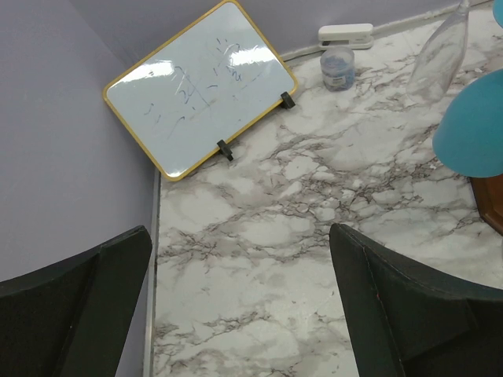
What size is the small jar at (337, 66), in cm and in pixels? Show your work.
True size ~ 7.7 cm
Edge pixels: (336, 46), (339, 90)
Size in pixels = sqrt((339 - 336)**2 + (90 - 46)**2) = 44 px
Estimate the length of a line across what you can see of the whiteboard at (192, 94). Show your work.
True size ~ 29.5 cm
Edge pixels: (135, 138), (265, 40)
Size in pixels = sqrt((265 - 135)**2 + (138 - 40)**2) = 163 px
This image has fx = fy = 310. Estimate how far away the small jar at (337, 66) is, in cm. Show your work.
Distance = focal length * true size / size in pixels = 310 * 7.7 / 44 = 54.2 cm
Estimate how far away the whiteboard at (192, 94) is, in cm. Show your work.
Distance = focal length * true size / size in pixels = 310 * 29.5 / 163 = 56.1 cm
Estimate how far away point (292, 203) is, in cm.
49.7
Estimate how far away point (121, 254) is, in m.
0.12
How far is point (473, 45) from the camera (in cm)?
53.6
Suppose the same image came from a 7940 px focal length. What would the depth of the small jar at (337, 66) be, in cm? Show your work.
Distance = focal length * true size / size in pixels = 7940 * 7.7 / 44 = 1389.5 cm
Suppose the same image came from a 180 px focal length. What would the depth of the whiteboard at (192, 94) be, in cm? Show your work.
Distance = focal length * true size / size in pixels = 180 * 29.5 / 163 = 32.6 cm
